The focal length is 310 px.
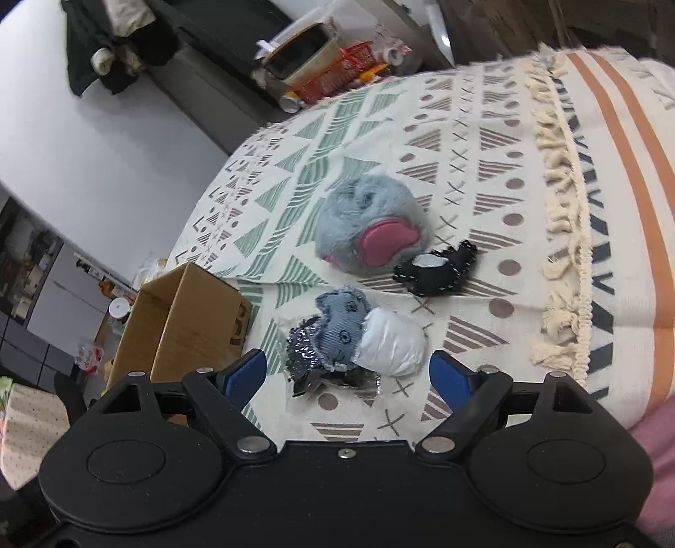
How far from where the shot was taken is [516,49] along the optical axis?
50.6cm

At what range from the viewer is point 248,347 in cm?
32.2

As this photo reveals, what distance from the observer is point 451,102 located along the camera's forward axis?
344 millimetres

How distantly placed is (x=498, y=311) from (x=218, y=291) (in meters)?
0.269

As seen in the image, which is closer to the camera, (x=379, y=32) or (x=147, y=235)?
(x=379, y=32)

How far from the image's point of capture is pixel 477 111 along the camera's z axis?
0.315 m

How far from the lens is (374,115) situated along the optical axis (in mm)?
421

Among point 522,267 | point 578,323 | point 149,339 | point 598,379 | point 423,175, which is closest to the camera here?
point 598,379

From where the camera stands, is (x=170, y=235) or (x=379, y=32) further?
(x=170, y=235)

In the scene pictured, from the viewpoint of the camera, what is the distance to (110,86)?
938 millimetres

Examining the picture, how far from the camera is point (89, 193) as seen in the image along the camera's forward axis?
1.050 meters

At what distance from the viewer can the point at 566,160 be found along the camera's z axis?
0.220 meters

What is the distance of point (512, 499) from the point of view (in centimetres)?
3.7

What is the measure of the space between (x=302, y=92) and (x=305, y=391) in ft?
1.943

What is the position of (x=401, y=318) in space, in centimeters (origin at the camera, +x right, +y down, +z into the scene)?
(3.8, 2.8, 21.6)

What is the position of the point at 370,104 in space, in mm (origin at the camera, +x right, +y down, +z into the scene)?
(38, -283, 456)

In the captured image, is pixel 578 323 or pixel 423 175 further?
pixel 423 175

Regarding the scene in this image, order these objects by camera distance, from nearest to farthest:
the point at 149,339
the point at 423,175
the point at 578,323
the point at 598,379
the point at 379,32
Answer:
the point at 598,379 → the point at 578,323 → the point at 423,175 → the point at 149,339 → the point at 379,32

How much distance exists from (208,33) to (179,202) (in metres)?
1.049

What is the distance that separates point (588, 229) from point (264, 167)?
527 mm

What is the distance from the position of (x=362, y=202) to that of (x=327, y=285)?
0.084 m

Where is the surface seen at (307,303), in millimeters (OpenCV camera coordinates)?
(-37, 24, 295)

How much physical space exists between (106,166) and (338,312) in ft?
5.039
